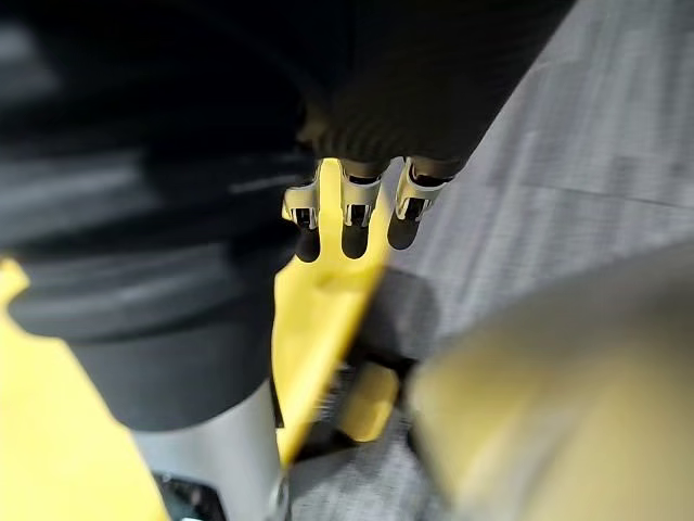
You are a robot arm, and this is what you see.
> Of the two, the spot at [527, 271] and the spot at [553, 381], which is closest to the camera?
The spot at [553, 381], I think.
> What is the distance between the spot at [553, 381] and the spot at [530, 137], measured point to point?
roughly 67.9cm
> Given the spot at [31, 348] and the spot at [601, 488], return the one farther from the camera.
My answer is the spot at [31, 348].
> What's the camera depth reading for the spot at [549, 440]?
Close to 10.2cm.
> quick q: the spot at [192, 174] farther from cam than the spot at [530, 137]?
no
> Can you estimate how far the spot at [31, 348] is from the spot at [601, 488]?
Approximately 35.6cm.
